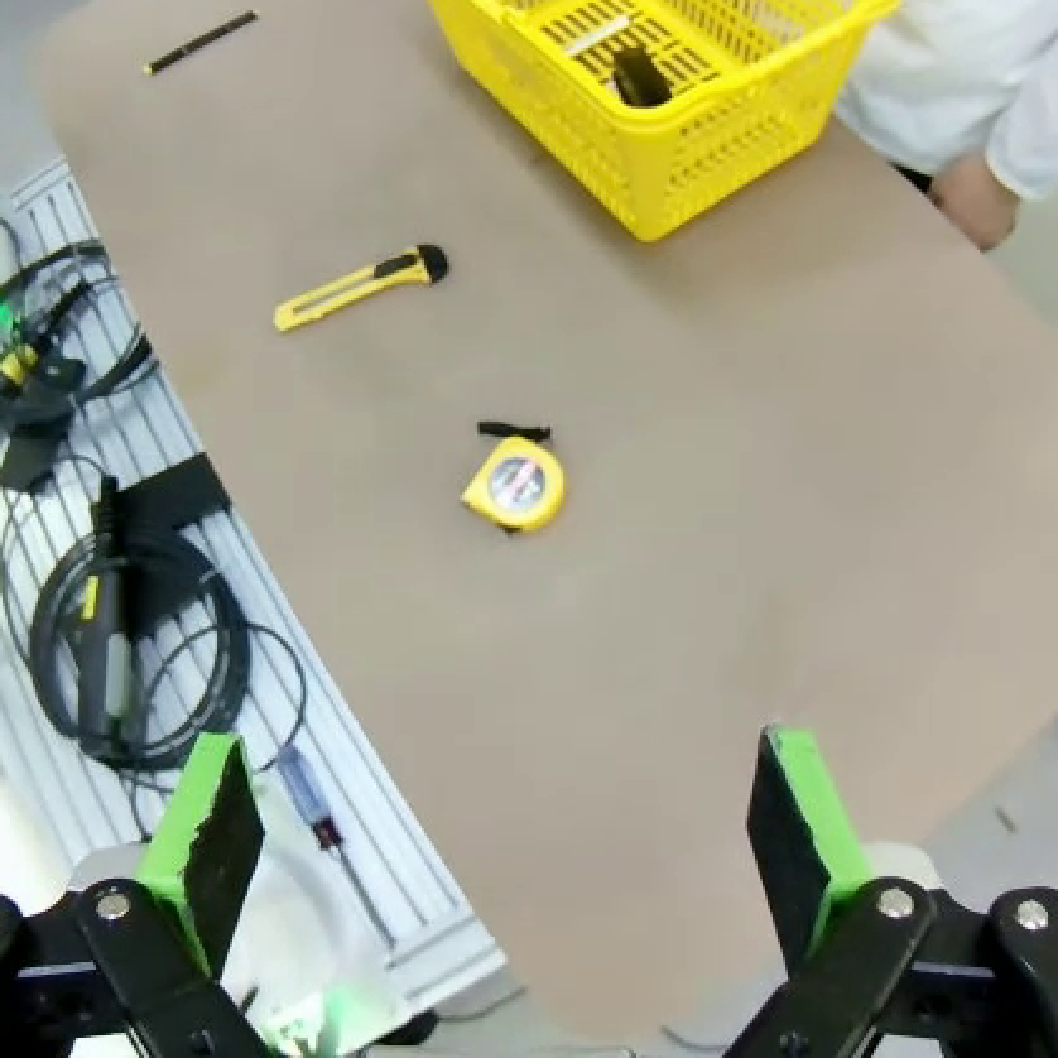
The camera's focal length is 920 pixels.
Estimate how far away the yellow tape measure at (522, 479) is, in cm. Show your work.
Physical span ≈ 5.9 cm
Endpoints: (480, 468), (563, 490)
Apparent span = √((563 − 480)² + (490 − 468)²) = 86 px
Depth = focal length × physical span ÷ apparent span = 920 × 5.9 ÷ 86 = 63.1 cm
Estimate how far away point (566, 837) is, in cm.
55.2
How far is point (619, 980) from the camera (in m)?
0.514
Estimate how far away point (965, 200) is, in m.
0.712
